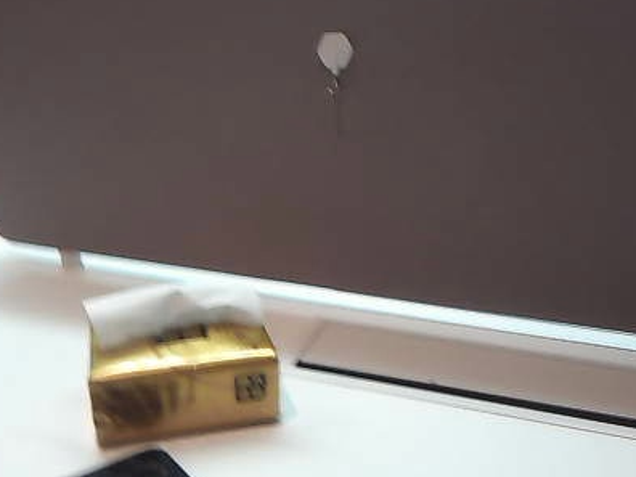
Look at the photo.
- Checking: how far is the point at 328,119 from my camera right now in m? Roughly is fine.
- Maybe 0.68 metres.
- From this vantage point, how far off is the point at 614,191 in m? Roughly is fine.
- 0.62 metres from the camera.
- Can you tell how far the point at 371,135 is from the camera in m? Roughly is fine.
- About 0.67 metres.
